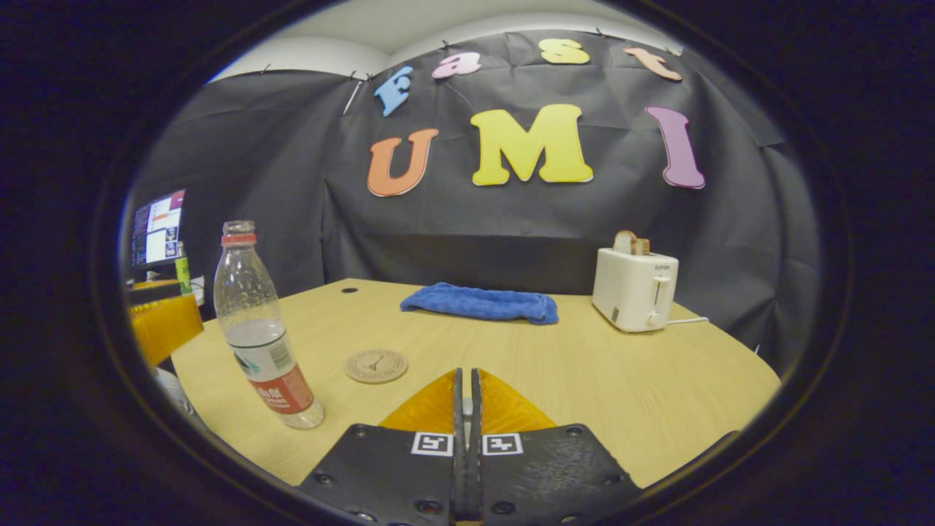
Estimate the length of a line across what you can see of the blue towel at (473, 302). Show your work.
True size: about 36.3 cm
Endpoints: (411, 295), (557, 312)
Apparent size = sqrt((557 - 411)^2 + (312 - 295)^2) = 147 px
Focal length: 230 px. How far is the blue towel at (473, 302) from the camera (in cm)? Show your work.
Distance from the camera = focal length * true size / apparent size = 230 * 36.3 / 147 = 56.8 cm
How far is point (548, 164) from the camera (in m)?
0.595
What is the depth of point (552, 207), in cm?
61.4
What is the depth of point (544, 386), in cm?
24.8
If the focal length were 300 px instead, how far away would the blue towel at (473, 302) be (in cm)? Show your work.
Distance from the camera = focal length * true size / apparent size = 300 * 36.3 / 147 = 74.1 cm
